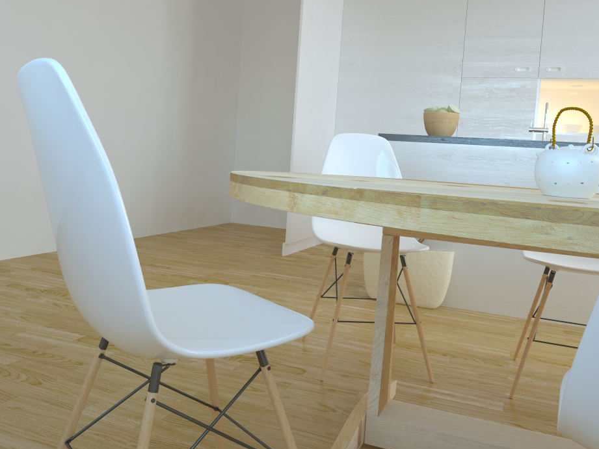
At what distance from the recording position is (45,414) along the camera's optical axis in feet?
5.47

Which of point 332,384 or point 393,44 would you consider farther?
point 393,44

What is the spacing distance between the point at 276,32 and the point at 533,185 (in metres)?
3.85

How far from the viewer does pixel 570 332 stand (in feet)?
9.59

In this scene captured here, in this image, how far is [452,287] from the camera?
10.7 feet

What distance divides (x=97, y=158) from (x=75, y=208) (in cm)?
11

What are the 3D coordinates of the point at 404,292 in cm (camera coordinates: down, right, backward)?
(37, 58, -321)

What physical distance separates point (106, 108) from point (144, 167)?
27.0 inches

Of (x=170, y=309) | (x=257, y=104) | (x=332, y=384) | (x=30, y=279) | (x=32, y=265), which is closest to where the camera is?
(x=170, y=309)

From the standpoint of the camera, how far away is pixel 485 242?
1.47 metres

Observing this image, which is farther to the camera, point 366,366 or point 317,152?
point 317,152

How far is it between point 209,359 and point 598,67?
4.35m

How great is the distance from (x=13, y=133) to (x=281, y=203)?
9.88 feet

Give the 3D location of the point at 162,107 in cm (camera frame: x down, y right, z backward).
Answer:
(-104, -122, -505)

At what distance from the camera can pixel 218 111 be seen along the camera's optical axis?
5945mm

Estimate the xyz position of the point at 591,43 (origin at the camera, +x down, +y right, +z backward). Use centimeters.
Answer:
(-142, 229, -446)

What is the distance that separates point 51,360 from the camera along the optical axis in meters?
2.08

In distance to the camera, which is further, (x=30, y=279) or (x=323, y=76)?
(x=323, y=76)

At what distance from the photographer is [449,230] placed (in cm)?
100

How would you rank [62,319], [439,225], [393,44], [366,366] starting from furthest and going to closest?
1. [393,44]
2. [62,319]
3. [366,366]
4. [439,225]

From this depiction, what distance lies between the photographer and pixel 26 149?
3.74 m

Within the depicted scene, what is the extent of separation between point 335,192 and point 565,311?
237 centimetres

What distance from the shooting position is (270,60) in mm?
6138
